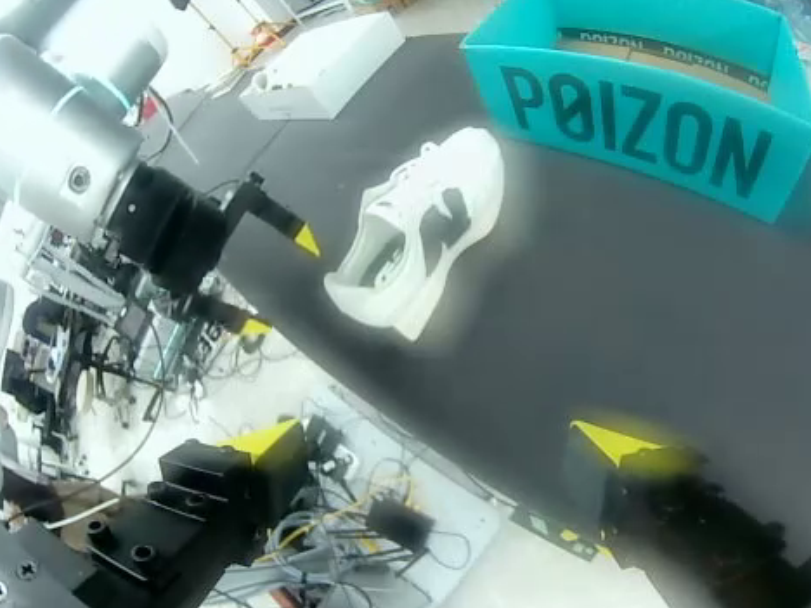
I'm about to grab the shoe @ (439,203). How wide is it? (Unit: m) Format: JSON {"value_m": 0.125}
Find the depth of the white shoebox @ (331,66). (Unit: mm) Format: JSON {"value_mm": 627}
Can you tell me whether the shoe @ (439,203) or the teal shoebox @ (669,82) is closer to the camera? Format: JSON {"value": "teal shoebox"}
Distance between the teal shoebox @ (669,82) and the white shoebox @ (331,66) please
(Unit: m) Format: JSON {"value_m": 0.640}
